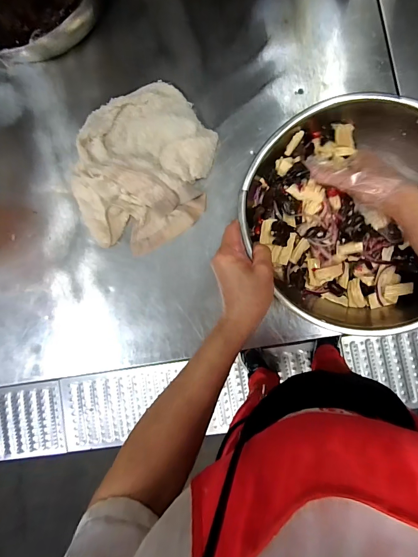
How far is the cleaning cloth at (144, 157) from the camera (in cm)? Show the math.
Opposite edges: (146, 85), (146, 253)
Actual size ≈ 24.6 cm
Size in pixels = 253 − 85 = 168 px
Focal length ≈ 330 px
Distance from the camera = focal length × actual size ÷ size in pixels = 330 × 24.6 ÷ 168 = 48.3 cm
